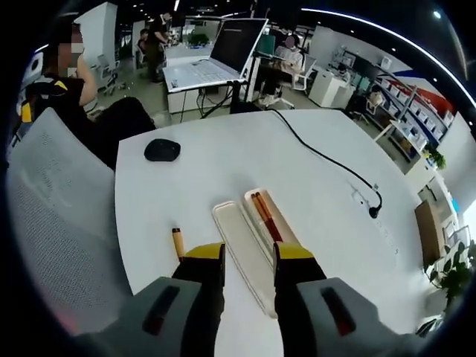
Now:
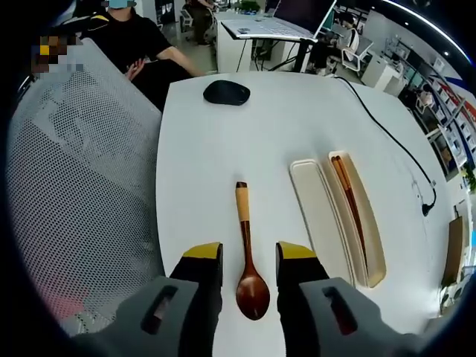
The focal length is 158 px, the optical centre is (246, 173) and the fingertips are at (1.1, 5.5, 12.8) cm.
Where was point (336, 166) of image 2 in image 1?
[255, 202]
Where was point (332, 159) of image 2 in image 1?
[251, 197]
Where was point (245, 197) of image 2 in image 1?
[179, 239]
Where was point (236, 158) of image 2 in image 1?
[170, 208]
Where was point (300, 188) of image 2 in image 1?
[223, 226]
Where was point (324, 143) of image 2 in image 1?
[245, 183]
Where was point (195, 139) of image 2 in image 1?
[140, 195]
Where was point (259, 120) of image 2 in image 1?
[188, 172]
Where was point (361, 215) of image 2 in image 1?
[285, 240]
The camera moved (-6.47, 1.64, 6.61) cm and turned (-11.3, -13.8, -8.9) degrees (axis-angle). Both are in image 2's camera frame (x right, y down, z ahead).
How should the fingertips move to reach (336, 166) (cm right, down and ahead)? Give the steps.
Match in image 1: (255, 202)
Lens distortion: too large to triangulate
Depth: about 23.8 cm
Right of the camera: about 15.3 cm
Down from the camera: about -1.3 cm
Offset = (right, down, depth) - fingertips = (15.3, -1.3, 23.8) - (1.1, 5.5, 12.8) = (14.2, -6.8, 11.0) cm
Between the fingers? no
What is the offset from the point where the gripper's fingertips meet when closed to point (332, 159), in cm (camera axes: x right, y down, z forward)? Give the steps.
Match in image 1: (251, 197)
Lens distortion: too large to triangulate
Depth: about 23.8 cm
Right of the camera: about 14.4 cm
Down from the camera: about -2.4 cm
Offset = (right, down, depth) - fingertips = (14.4, -2.4, 23.8) - (1.1, 5.5, 12.8) = (13.3, -7.9, 11.0) cm
Between the fingers? no
